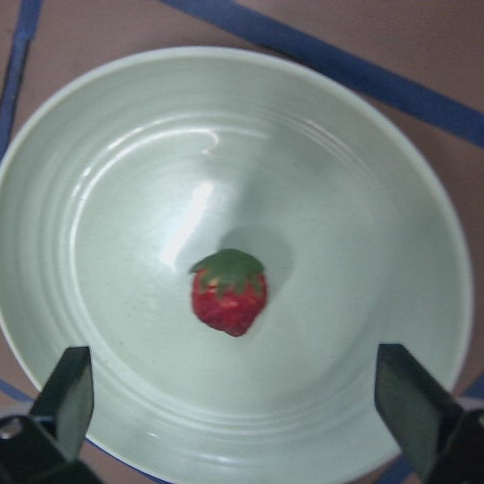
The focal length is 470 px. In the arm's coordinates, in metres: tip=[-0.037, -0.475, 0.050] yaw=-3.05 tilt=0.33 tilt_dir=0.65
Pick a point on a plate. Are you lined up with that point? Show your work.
Plate: at (171, 156)
Going straight down, the gripper lands at: (252, 305)
Offset right in the picture ≈ -0.035 m
Offset up in the picture ≈ 0.056 m
Picture right, in the arm's axes = (cos(yaw), sin(yaw)) = (cos(-3.05), sin(-3.05)) = (-0.996, -0.091)
Picture up, in the arm's axes = (-sin(yaw), cos(yaw)) = (0.091, -0.996)
Move = offset right × picture right + offset up × picture up = -0.035 × (-0.996, -0.091) + 0.056 × (0.091, -0.996) = (0.040, -0.053) m
New position = tip + move = (-0.037, -0.475) + (0.040, -0.053) = (0.003, -0.528) m
Distance to move = √(0.040² + (-0.053)²) = 0.066 m
Lined up (within 0.02 m)? 0.066 ≥ 0.02, so no
